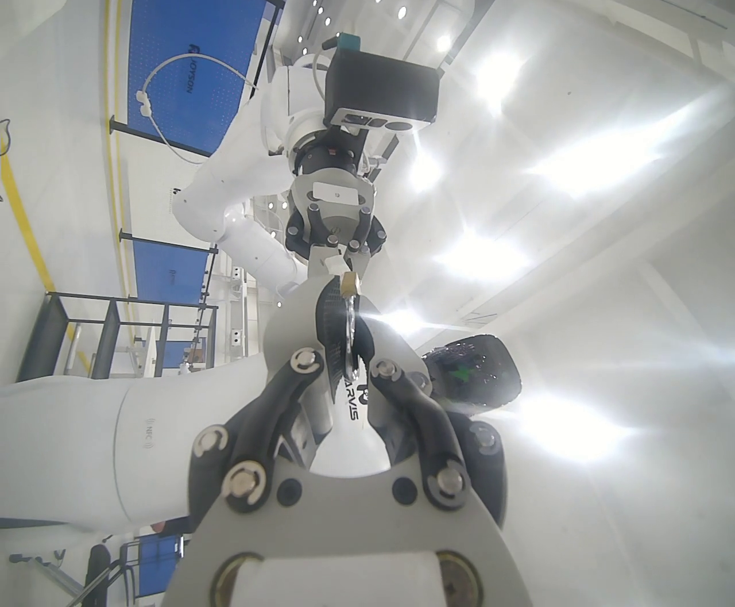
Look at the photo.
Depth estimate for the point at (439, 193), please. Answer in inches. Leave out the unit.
182.9

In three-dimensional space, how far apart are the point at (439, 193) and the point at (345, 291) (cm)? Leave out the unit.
509.3

